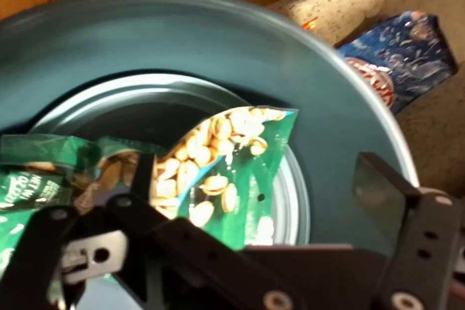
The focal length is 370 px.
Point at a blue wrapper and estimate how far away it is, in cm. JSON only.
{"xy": [398, 54], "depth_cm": 31.8}
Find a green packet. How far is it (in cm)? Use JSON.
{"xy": [217, 171], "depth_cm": 22.8}
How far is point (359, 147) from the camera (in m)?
0.218
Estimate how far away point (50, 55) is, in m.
0.181
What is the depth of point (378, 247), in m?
0.226
